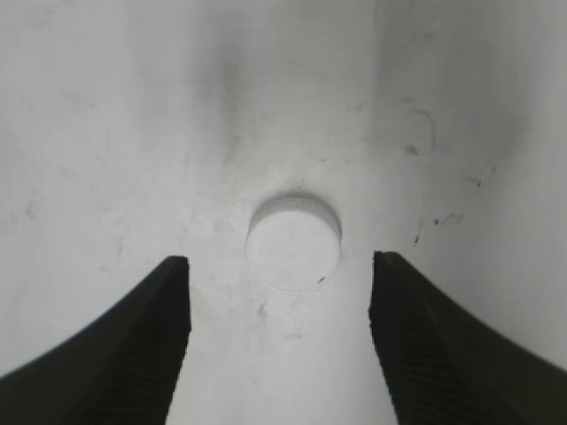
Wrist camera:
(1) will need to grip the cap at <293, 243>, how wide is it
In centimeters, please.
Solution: 3.7 centimetres
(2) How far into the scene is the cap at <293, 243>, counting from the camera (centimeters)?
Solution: 17.2 centimetres
